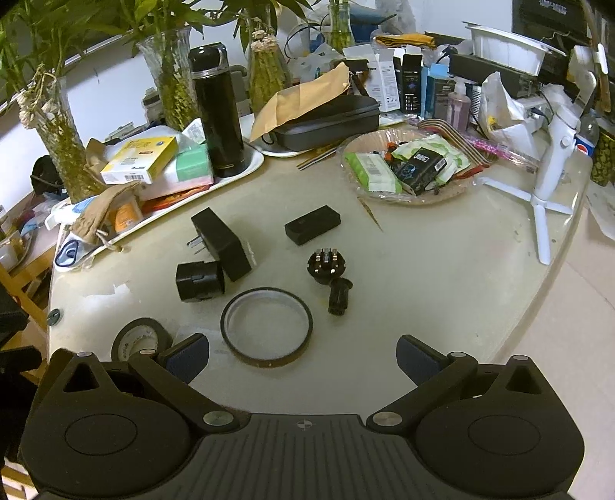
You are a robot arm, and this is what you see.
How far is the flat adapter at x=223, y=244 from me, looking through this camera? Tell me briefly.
Looks like 292 millimeters.
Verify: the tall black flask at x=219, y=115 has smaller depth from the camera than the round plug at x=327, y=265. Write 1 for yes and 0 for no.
0
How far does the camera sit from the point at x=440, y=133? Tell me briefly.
Depth: 464 millimeters.
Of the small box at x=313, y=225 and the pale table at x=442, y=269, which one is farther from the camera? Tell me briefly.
The small box, by depth.
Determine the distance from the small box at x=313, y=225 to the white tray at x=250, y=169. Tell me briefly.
Looks like 190 millimeters.
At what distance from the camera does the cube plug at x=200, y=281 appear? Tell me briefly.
It's roughly 288 millimeters from the lens.
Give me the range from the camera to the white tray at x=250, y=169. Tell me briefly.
Approximately 472 millimeters.
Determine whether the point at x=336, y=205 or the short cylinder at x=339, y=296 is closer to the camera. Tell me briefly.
The short cylinder at x=339, y=296 is in front.
